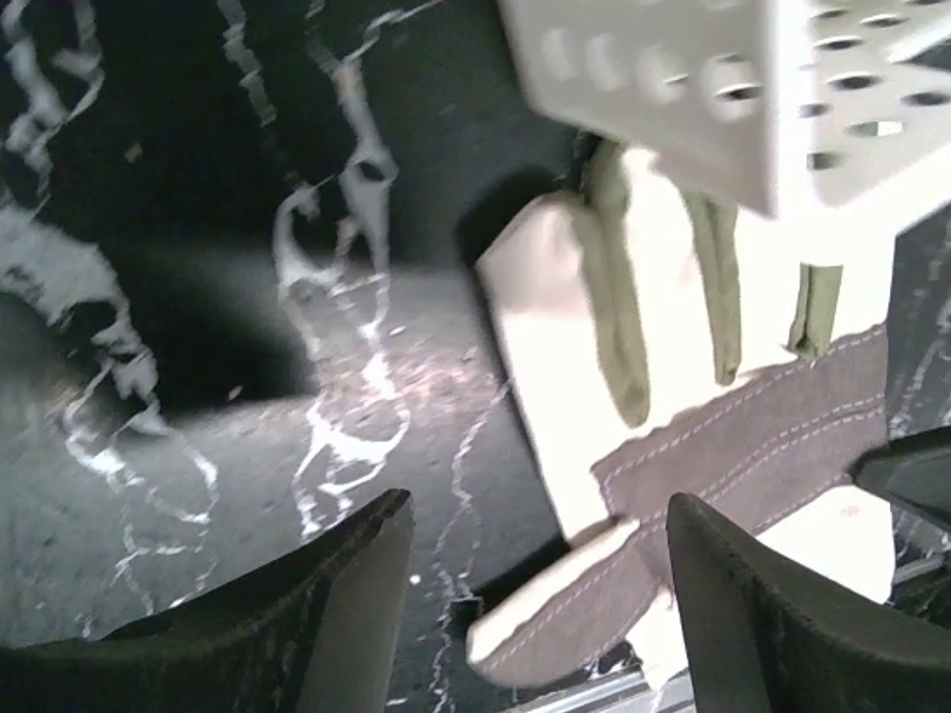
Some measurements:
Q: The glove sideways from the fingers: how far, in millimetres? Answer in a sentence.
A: The left/right gap between the gripper fingers and the glove measures 43 millimeters to the right.
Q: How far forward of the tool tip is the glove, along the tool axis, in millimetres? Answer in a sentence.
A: Depth-wise, along the approach, the glove lies in front of the fingers by 69 millimeters.
